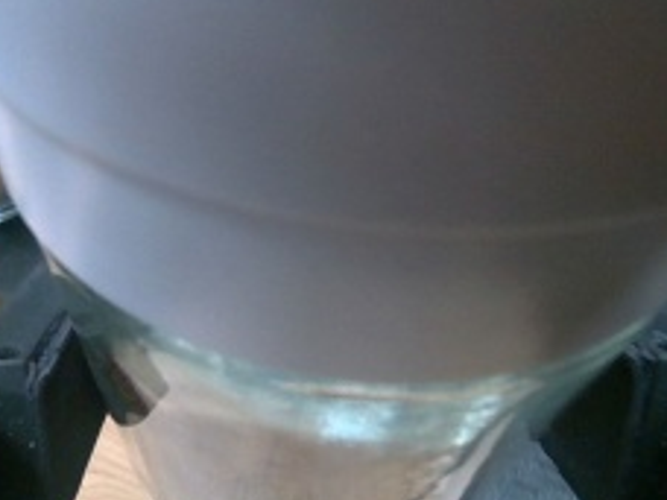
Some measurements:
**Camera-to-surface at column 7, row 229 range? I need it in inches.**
6.3 in

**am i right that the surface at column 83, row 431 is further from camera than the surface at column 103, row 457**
nope

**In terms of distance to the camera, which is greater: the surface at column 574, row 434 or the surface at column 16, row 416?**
the surface at column 574, row 434

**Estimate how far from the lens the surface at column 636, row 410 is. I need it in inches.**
3.0 in

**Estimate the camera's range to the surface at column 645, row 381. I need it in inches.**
3.0 in

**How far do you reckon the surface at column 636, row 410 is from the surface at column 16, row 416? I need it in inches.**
2.7 in

